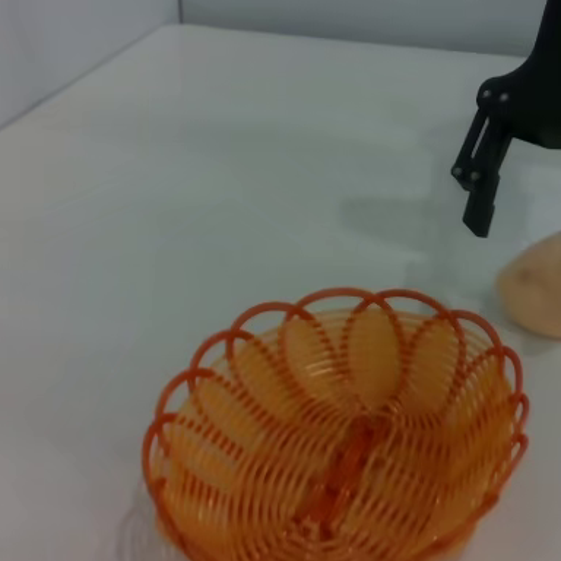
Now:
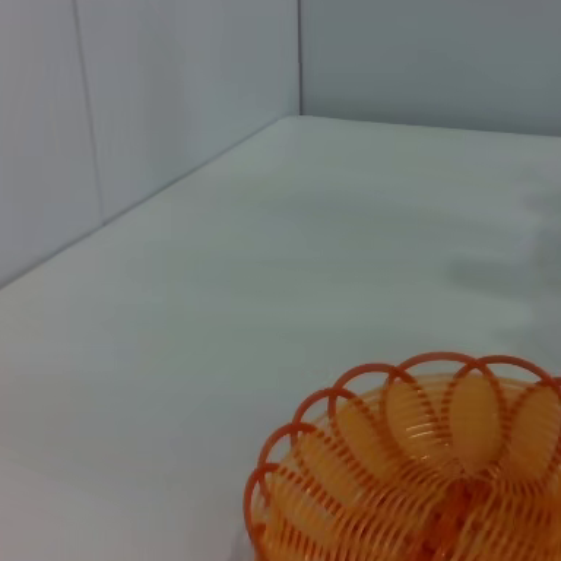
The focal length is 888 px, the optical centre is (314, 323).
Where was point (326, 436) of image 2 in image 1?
[225, 380]
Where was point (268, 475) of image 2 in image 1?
[166, 426]
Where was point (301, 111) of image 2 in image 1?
[182, 19]
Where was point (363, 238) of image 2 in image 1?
[253, 161]
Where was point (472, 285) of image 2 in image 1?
[366, 210]
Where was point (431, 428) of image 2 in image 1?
[331, 365]
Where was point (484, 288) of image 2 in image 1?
[378, 213]
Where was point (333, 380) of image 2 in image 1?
[230, 321]
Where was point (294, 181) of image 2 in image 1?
[178, 98]
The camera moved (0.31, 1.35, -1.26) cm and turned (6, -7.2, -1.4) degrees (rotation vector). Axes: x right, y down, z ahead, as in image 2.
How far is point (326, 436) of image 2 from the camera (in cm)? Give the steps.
In image 1: (225, 380)
Lens distortion: small
Corrected for the turn = (225, 380) rotated by (-6, 7.2, 1.4) degrees = (334, 473)
Shift in y = 473 - 436 = 37 px
Pixels from centre = 473 - 323 = 150 px
Depth = (focal length * move down - pixels from centre * move ahead) / shift = (888 * 1.35 - 150 * (-1.26)) / 37 = (1198.8 - (-189)) / 37 = 1387.8 / 37 = 37.5 cm
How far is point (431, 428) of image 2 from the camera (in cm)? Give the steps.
In image 1: (331, 365)
Lens distortion: small
Corrected for the turn = (331, 365) rotated by (-6, 7.2, 1.4) degrees = (442, 462)
Shift in y = 462 - 428 = 34 px
Pixels from centre = 462 - 323 = 139 px
Depth = (focal length * move down - pixels from centre * move ahead) / shift = (888 * 1.35 - 139 * (-1.26)) / 34 = (1198.8 - (-175.14)) / 34 = 1373.94 / 34 = 40.4 cm
